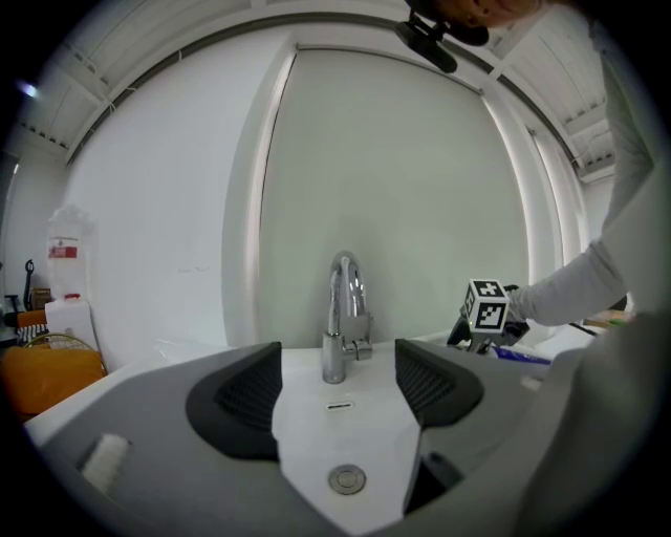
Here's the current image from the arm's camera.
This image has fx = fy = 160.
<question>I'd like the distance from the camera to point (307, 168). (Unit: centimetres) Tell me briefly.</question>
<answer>I'd say 49cm.</answer>
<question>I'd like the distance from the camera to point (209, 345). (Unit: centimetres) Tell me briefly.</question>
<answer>I'd say 31cm.</answer>
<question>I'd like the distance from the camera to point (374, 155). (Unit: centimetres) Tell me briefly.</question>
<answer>I'd say 52cm.</answer>
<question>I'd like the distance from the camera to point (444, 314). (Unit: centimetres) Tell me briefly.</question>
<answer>I'd say 52cm.</answer>
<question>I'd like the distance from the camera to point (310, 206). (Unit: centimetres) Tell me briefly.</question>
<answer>I'd say 49cm.</answer>
